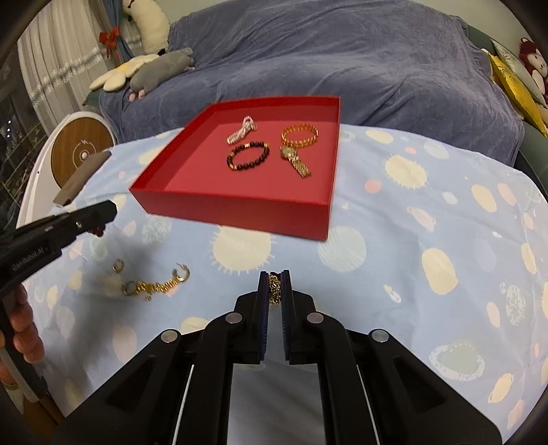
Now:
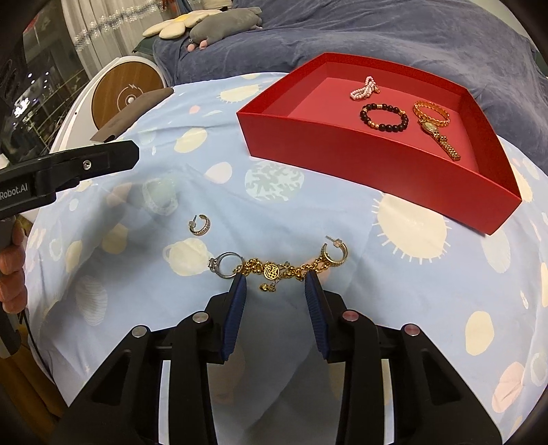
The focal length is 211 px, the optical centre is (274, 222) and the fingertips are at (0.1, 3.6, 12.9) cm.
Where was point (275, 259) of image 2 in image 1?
[151, 281]
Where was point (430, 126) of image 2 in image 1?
[288, 151]
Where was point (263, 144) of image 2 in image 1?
[151, 206]
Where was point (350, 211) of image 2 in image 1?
[195, 244]
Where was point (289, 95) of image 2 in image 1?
[174, 158]
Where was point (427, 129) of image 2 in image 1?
[284, 156]
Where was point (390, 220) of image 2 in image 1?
[224, 246]
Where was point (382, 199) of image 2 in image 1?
[220, 232]
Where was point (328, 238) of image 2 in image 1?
[178, 264]
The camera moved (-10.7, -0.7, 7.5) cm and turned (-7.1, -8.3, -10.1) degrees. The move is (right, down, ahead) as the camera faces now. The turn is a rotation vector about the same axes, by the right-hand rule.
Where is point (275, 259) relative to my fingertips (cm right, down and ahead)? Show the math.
In image 1: (151, 281)
Lens distortion: too large to triangulate
Depth by eye ≈ 13.6 cm
Right of the camera = (x - centre x) · depth / focal length = (275 - 274) · 13.6 / 211 = 0.1 cm
Down from the camera = (y - centre y) · depth / focal length = (259 - 222) · 13.6 / 211 = 2.4 cm
Offset = (right, down, depth) - fingertips = (0.1, 2.4, 13.6) - (0.1, 3.6, 12.9) = (0.0, -1.2, 0.7) cm
Would the fingertips close on that exact spot? maybe
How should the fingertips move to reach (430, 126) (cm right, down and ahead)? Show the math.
In image 1: (288, 151)
Lens distortion: too large to triangulate
Depth by eye ≈ 17.7 cm
Right of the camera ≈ 18.2 cm
Down from the camera ≈ -11.1 cm
Offset = (right, down, depth) - fingertips = (18.2, -11.1, 17.7) - (0.1, 3.6, 12.9) = (18.1, -14.7, 4.8) cm
Would the fingertips close on that exact spot? no
